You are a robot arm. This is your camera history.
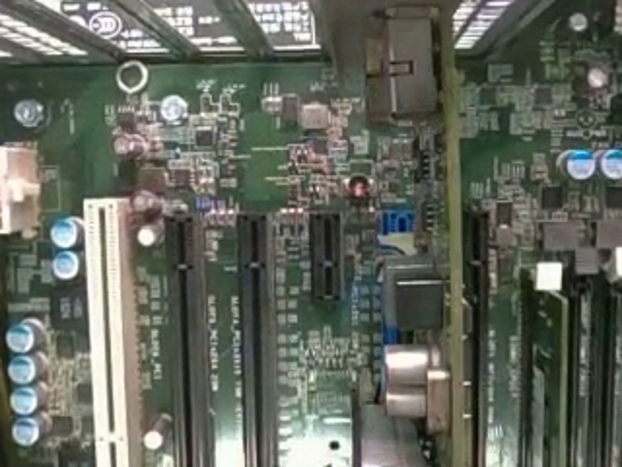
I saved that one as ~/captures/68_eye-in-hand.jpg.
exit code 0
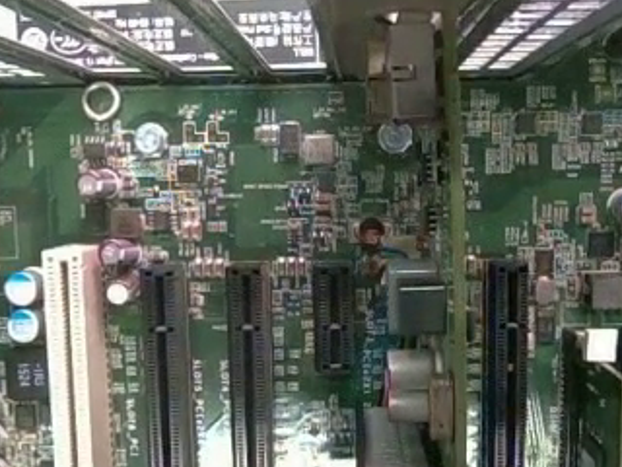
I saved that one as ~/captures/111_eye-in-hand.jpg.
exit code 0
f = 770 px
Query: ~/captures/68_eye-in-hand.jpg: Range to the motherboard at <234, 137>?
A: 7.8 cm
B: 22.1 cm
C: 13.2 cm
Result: B
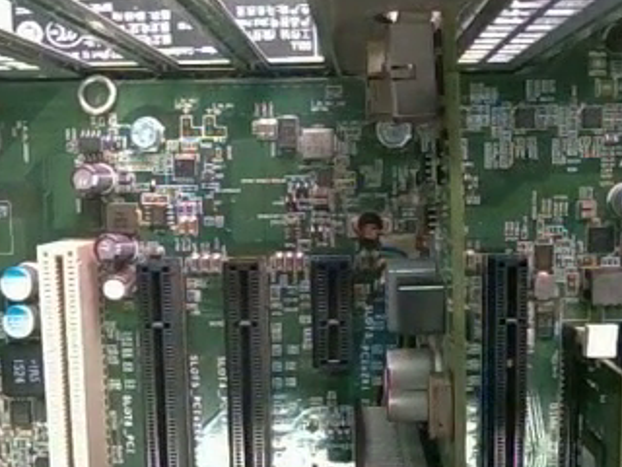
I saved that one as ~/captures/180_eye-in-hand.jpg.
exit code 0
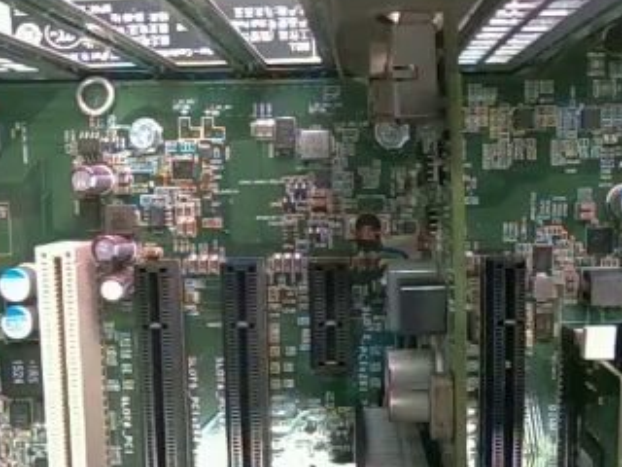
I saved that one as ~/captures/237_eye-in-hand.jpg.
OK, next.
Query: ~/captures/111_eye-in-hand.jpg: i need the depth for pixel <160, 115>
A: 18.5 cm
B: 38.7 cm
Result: A
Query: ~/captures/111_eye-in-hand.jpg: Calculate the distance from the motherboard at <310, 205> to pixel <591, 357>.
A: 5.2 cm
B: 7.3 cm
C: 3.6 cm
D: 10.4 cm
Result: B
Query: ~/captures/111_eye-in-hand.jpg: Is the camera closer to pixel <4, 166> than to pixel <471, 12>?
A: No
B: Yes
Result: A
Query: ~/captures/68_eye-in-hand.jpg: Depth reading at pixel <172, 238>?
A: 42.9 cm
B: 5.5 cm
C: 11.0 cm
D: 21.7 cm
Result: D
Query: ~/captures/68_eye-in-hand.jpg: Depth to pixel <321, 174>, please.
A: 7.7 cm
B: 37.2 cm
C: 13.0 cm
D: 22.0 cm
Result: D
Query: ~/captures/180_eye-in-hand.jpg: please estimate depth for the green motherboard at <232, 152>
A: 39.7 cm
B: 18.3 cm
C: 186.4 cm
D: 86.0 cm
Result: B
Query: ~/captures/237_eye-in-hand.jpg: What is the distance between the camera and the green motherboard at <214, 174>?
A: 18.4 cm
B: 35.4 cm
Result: A
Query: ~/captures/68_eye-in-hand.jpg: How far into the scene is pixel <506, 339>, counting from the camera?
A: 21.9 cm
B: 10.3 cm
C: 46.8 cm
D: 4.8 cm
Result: A
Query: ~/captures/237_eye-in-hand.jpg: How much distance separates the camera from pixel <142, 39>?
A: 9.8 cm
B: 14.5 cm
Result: B
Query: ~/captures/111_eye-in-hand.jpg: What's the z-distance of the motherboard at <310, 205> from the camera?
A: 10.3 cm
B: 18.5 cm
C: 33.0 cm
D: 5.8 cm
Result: B
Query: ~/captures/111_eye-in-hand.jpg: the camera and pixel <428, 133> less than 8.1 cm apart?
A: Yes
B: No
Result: B
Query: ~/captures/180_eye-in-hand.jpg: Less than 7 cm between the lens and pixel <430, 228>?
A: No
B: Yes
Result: A
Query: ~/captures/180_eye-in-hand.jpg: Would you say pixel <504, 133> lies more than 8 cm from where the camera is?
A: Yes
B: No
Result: A
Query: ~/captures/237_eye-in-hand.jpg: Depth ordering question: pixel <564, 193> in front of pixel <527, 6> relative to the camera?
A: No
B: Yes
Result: A
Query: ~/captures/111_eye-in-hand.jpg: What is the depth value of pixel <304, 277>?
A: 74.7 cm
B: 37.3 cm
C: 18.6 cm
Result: C
